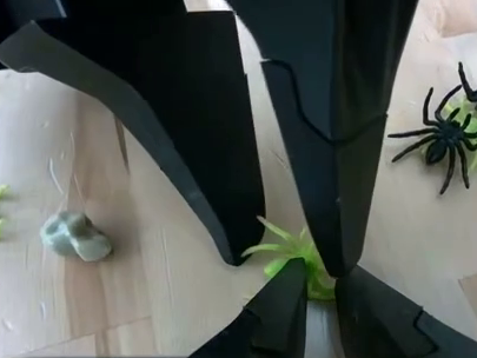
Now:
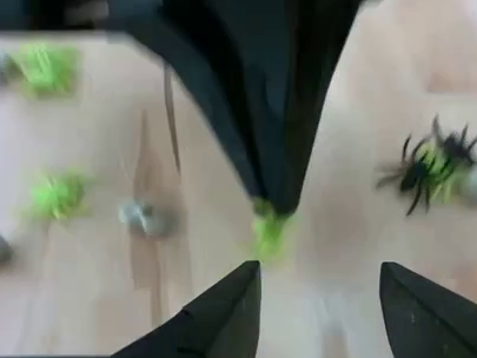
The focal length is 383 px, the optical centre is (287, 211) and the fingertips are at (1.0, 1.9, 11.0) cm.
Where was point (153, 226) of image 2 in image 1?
[92, 249]
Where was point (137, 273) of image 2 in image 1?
[74, 314]
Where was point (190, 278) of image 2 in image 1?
[150, 316]
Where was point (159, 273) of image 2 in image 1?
[106, 311]
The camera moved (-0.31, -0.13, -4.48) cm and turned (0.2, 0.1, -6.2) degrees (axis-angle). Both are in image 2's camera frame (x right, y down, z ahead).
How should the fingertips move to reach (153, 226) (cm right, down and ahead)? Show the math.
In image 1: (92, 249)
Lens distortion: small
With the camera's turn undone = (92, 249) rotated by (-0.2, -0.1, 6.2) degrees = (88, 229)
Parallax in x = 88 - 153 = -65 px
Pixels from centre = 88 - 287 = -199 px
Depth = (focal length · move right - pixels from centre · move ahead) / parallax = (383 · (-0.31) - (-199) · (-4.48)) / (-65) = (-118.73 - 891.52) / (-65) = -1010.25 / (-65) = 15.5 cm
Right of the camera = (x - centre x) · depth / focal length = (153 - 287) · 15.5 / 383 = -5.4 cm
Down from the camera = (y - centre y) · depth / focal length = (226 - 211) · 15.5 / 383 = 0.6 cm
Offset = (right, down, depth) - fingertips = (-5.4, 0.6, 15.5) - (1.0, 1.9, 11.0) = (-6.4, -1.3, 4.5) cm
Would closing now pinch that exact spot? no
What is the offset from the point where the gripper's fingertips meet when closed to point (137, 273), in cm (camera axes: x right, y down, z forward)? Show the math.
In image 1: (74, 314)
Lens distortion: small
With the camera's turn undone = (74, 314) rotated by (-0.2, -0.1, 6.2) degrees = (63, 292)
Parallax in x = 63 - 137 = -74 px
Pixels from centre = 63 - 287 = -224 px
Depth = (focal length · move right - pixels from centre · move ahead) / parallax = (383 · (-0.31) - (-224) · (-4.48)) / (-74) = (-118.73 - 1003.52) / (-74) = -1122.25 / (-74) = 15.2 cm
Right of the camera = (x - centre x) · depth / focal length = (137 - 287) · 15.2 / 383 = -6.0 cm
Down from the camera = (y - centre y) · depth / focal length = (273 - 211) · 15.2 / 383 = 2.5 cm
Offset = (right, down, depth) - fingertips = (-6.0, 2.5, 15.2) - (1.0, 1.9, 11.0) = (-7.0, 0.6, 4.2) cm
Would closing now pinch that exact spot? no
